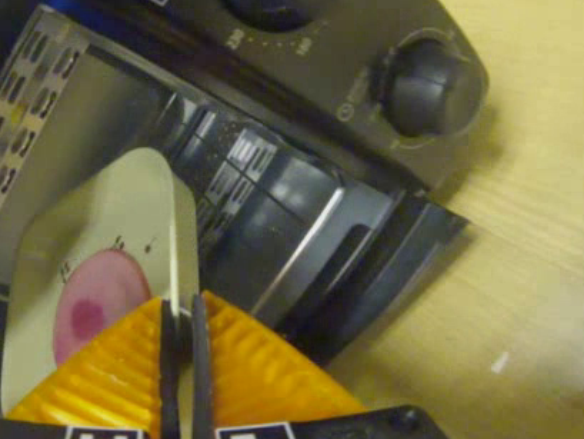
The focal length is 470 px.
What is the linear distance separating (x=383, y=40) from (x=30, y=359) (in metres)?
0.218

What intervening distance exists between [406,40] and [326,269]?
0.347ft

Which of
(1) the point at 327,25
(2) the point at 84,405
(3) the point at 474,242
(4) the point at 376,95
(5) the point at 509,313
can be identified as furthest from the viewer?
(3) the point at 474,242

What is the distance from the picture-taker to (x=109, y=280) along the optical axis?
0.588 feet

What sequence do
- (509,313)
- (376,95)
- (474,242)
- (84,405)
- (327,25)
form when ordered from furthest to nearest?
(474,242) → (509,313) → (376,95) → (327,25) → (84,405)

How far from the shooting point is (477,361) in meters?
0.168

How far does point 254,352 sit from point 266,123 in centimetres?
7.6

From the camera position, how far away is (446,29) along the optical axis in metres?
0.148

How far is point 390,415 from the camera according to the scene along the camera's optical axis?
8.2 centimetres

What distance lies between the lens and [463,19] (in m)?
0.224

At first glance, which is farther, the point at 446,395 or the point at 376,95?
the point at 446,395

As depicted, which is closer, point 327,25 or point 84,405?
point 84,405

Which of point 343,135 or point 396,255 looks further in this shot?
point 396,255

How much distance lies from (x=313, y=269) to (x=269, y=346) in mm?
79

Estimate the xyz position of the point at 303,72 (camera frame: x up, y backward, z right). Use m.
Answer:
(0.046, -0.122, 0.004)

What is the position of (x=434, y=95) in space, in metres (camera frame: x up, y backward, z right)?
(0.042, -0.140, 0.048)

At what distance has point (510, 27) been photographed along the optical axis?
20.0 cm

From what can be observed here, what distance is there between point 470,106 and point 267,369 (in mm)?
115

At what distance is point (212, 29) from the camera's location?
102 mm

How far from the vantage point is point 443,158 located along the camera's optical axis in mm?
177

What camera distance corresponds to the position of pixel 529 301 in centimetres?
16.3

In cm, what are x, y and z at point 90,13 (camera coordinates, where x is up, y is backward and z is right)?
(5.5, -9.2, -4.7)

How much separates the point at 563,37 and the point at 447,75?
0.098m
